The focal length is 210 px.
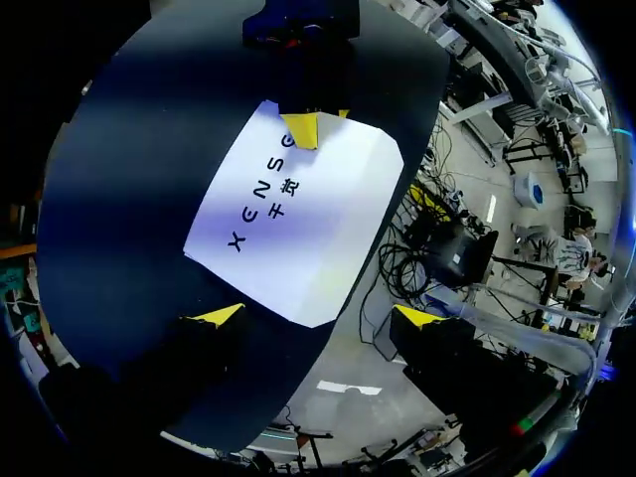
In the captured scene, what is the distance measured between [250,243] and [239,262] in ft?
0.07

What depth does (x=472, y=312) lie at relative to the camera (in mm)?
752

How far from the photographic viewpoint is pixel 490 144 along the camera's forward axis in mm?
1212

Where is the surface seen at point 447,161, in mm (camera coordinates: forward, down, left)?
(1219, -508, -901)

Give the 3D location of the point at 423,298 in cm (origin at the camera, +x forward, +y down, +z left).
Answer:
(103.9, 36.6, -58.5)

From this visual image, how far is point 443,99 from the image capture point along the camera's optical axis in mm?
1134

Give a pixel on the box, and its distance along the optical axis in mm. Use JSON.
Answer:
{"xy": [297, 218], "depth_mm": 176}

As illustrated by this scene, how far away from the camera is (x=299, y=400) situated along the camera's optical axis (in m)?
1.10

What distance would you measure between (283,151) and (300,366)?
29.1 centimetres

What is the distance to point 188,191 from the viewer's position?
22.5 cm

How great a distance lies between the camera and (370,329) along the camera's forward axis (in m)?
1.04

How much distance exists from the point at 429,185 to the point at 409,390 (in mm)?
1677

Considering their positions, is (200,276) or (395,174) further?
(200,276)

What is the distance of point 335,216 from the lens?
0.562 feet

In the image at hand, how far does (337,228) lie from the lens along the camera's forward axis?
17.0cm

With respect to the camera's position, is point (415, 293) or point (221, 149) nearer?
point (221, 149)

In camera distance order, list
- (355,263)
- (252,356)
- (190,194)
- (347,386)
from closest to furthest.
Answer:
(355,263)
(190,194)
(252,356)
(347,386)

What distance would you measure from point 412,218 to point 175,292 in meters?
1.10
